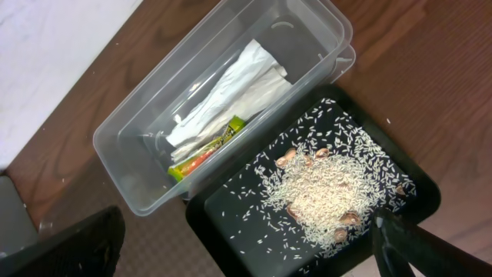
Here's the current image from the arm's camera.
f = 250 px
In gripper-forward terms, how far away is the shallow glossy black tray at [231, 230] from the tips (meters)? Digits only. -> 0.206
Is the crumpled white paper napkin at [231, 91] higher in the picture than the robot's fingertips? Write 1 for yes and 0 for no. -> 1
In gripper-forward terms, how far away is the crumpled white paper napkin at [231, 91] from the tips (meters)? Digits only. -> 0.281
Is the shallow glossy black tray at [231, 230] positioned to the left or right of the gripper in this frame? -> left
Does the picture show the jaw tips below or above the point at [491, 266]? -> above
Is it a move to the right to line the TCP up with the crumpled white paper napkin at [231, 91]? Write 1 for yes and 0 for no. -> 0
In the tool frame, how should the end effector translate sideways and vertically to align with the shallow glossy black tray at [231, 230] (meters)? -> 0.019 to the left, 0.206 down
